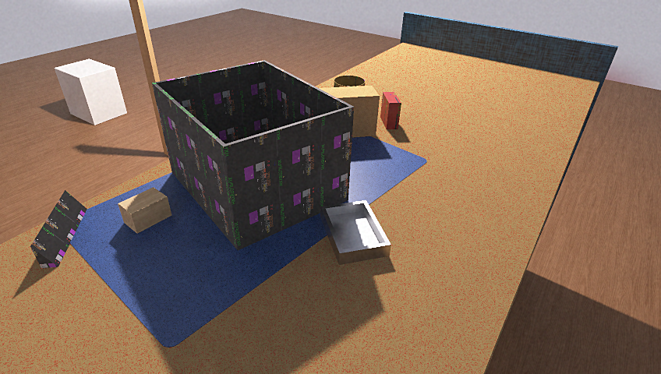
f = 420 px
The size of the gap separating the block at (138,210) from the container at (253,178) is 5.5cm.
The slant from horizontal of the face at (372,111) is 90°.
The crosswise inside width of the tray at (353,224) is 7.6cm.
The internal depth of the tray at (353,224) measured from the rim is 1.9cm.
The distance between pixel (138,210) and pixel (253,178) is 23.1cm.
